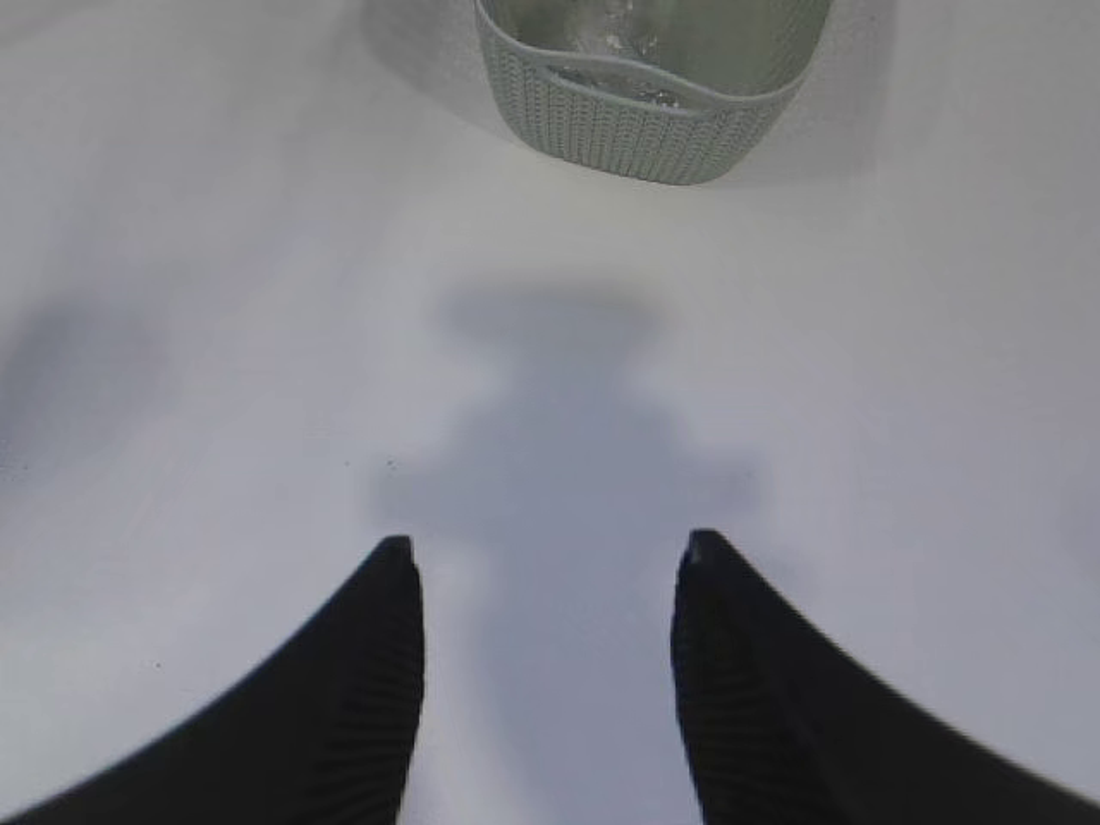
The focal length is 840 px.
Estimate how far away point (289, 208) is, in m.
0.415
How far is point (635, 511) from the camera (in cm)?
37.3
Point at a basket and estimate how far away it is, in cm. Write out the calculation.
Position in the image: (671, 116)
Edges: (494, 92), (793, 92)
Size in the image = 793 − 494 = 299 px
Real size ≈ 13.7 cm
Depth = focal length × real size ÷ size in the image = 840 × 13.7 ÷ 299 = 38.5 cm
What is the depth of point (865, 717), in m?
0.074
